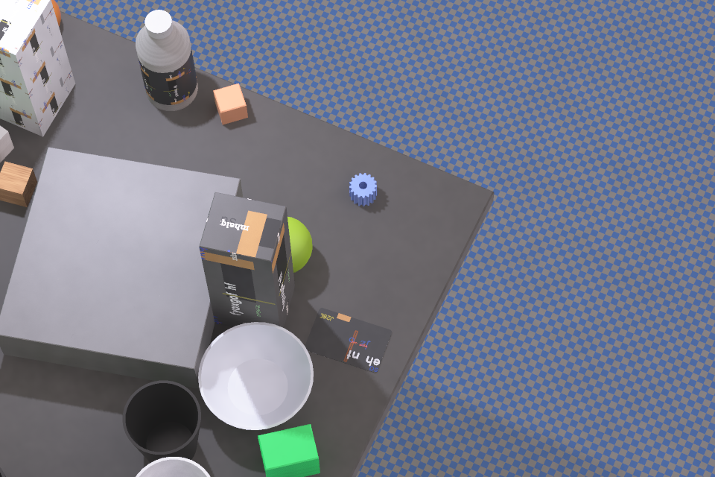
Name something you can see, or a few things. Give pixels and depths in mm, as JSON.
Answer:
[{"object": "block", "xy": [16, 184], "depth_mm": 2265}, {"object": "bottle", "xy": [166, 62], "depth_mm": 2243}]

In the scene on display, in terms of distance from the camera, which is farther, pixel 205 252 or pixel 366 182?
pixel 366 182

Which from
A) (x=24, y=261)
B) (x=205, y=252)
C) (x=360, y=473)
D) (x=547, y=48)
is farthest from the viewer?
(x=547, y=48)

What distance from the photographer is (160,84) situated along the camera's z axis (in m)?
2.284

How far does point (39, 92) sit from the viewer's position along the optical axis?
7.427ft

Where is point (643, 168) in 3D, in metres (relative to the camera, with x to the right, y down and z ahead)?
(0.454, -0.111, 3.166)

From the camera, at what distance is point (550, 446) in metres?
2.974

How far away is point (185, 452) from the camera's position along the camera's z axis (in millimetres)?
2095

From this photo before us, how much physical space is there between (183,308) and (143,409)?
12.1 cm

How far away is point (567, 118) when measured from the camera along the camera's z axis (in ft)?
10.518

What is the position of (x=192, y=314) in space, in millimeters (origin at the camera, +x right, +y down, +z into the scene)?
(-179, 82, 2166)

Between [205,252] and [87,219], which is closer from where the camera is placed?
[205,252]

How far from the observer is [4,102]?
229.0 centimetres

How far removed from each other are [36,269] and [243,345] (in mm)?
242

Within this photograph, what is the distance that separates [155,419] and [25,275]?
0.215 metres

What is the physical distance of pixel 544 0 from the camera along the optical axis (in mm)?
3300

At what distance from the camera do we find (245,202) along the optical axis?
2060 millimetres

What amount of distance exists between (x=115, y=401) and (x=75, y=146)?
322 mm
